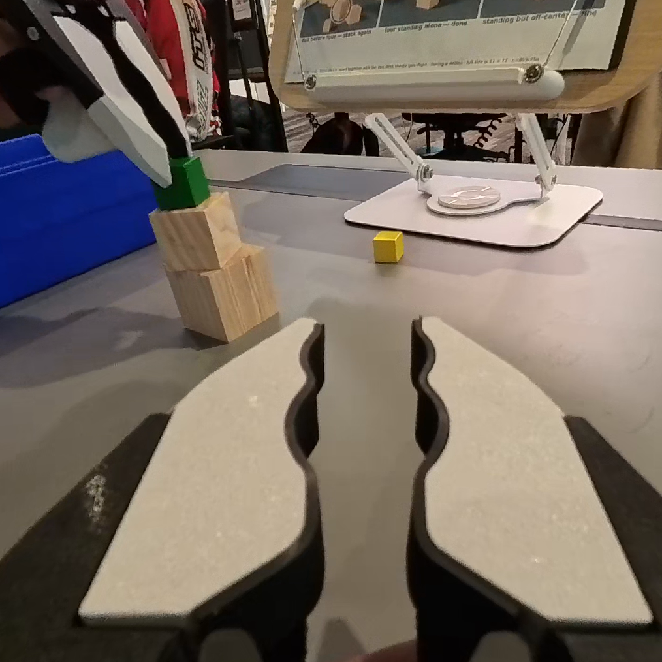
farther one between point [108, 237] and the green cube at [184, 183] = point [108, 237]
farther one between point [38, 610] and point [620, 173] = point [620, 173]
farther one between point [282, 1] and point [148, 489] = point [282, 1]
farther one between point [345, 14] and point [228, 427] = point [345, 14]
